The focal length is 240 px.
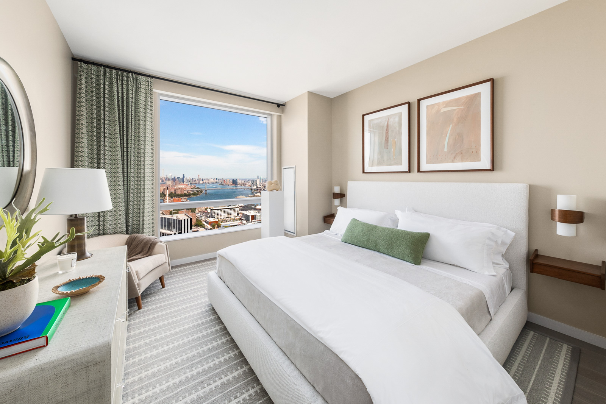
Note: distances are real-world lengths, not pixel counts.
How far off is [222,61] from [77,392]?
121 inches

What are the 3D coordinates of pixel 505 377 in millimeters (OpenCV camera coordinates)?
(902, 782, 1083)

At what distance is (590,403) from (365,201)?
2.49 metres

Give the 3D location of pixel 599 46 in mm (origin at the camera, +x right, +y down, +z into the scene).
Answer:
(2193, -1152, 1796)

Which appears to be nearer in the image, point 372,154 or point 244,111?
point 372,154

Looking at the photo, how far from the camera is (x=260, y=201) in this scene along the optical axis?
4.52m

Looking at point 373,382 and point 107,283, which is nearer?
point 373,382

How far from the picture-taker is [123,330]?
1.54 m

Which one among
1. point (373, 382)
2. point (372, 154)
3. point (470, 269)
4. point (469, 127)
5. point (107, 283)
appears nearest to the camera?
point (373, 382)

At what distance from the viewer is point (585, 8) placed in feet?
6.03

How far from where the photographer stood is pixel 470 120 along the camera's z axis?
2.45 m

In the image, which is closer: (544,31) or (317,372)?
(317,372)

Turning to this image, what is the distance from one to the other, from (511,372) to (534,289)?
37.4 inches

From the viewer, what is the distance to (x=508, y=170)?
2.26m

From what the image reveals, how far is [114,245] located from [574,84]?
4.63m

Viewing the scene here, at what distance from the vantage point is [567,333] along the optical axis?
1997 mm

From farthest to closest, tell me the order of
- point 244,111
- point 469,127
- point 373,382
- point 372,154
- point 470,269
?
point 244,111
point 372,154
point 469,127
point 470,269
point 373,382

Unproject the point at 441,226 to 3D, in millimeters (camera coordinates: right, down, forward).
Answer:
(1268, 229, 2223)

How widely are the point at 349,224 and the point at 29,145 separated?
8.67ft

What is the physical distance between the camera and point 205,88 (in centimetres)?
359

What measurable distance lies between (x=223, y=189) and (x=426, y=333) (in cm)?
365

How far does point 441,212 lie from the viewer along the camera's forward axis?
8.57 feet

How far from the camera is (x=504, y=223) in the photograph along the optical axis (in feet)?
7.18
